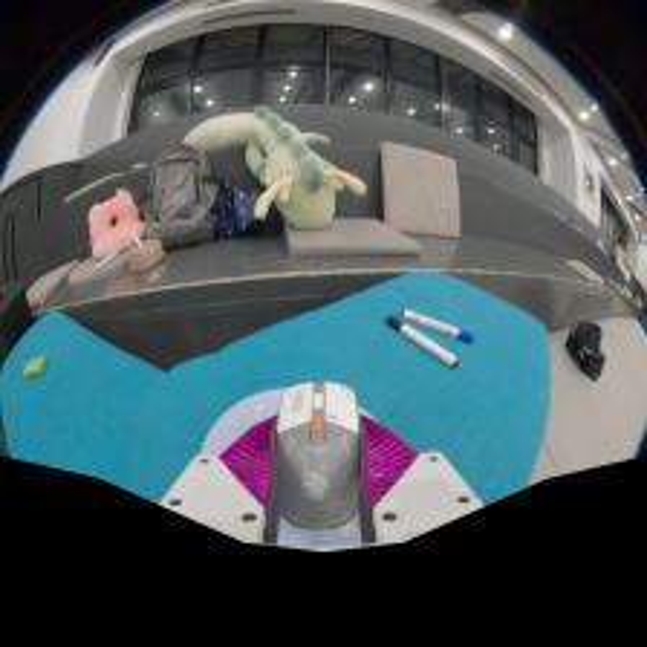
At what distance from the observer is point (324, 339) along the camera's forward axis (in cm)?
40.3

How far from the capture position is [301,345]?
0.387 m

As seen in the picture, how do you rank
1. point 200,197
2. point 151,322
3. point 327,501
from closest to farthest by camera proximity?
point 327,501 < point 151,322 < point 200,197

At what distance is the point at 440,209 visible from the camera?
1.128m

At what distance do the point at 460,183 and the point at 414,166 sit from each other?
362 mm

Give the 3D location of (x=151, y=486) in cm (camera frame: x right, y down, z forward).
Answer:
(-17.8, 16.9, 16.7)

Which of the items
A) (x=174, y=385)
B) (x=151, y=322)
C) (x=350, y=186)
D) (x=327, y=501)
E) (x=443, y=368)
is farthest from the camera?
(x=350, y=186)

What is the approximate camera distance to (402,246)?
0.801 meters

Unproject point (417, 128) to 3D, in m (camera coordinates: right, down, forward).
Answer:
(0.711, -1.475, 1.385)

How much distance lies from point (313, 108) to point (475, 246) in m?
1.331

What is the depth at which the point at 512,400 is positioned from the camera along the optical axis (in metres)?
0.286

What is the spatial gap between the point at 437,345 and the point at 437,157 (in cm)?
117.0

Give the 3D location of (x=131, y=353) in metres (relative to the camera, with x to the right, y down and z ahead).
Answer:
(-0.595, 0.097, 0.607)

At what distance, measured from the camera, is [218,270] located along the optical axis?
654 mm

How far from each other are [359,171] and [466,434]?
1170mm

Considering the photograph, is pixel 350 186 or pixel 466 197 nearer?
pixel 350 186

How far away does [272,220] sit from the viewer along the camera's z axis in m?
1.036

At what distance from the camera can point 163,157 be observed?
0.687 meters

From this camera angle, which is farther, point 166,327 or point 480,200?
point 480,200

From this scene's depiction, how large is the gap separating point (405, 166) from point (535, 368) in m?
1.084

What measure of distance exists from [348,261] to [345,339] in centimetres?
38.6

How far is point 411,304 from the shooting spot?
51.3 cm

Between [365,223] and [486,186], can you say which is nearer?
[365,223]
